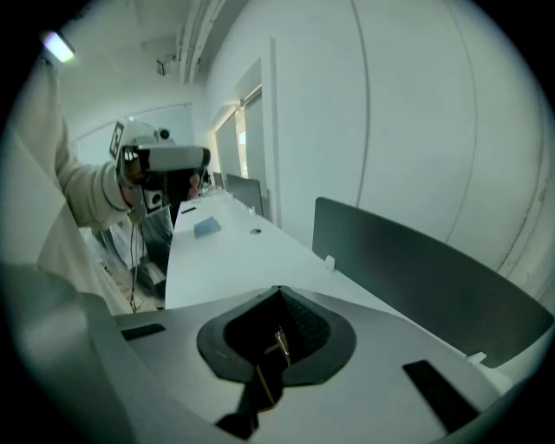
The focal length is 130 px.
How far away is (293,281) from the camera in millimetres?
414

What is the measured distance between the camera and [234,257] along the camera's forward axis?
20.94 inches

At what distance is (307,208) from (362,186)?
0.29 metres

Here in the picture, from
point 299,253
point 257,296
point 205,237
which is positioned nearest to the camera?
point 257,296

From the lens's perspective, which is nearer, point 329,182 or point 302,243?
point 329,182

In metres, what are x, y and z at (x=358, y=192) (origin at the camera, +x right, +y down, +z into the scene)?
(0.270, -0.097, 0.400)

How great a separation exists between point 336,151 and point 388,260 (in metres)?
0.38

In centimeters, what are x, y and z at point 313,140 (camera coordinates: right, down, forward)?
(13.8, -32.5, 47.0)

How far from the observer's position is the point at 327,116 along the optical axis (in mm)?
383

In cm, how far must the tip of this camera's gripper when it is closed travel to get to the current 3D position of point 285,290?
1.4

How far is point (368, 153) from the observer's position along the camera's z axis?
33.0 centimetres

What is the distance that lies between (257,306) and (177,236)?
874 millimetres

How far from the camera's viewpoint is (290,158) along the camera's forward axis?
605 millimetres

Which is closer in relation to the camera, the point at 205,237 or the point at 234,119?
the point at 205,237

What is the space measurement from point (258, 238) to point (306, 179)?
1.202 feet

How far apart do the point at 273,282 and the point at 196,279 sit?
0.29 m

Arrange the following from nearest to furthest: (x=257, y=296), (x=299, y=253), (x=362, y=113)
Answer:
(x=257, y=296) < (x=362, y=113) < (x=299, y=253)

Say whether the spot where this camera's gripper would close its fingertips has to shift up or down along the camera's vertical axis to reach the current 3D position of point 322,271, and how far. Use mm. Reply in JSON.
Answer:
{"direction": "down", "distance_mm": 129}

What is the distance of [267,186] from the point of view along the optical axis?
31.85 inches

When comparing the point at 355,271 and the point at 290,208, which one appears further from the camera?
the point at 290,208

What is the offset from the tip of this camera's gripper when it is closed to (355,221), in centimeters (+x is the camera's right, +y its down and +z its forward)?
(21.2, -5.3, 21.4)

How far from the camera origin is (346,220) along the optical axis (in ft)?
1.13

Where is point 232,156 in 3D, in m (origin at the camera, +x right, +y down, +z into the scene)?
(-0.619, -0.868, 1.588)

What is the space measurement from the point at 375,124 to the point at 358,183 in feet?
0.63

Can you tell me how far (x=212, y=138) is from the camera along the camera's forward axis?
206.6 cm

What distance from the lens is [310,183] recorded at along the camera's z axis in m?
0.56

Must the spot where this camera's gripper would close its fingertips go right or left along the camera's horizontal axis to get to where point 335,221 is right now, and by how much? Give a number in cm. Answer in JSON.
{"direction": "right", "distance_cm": 17.7}
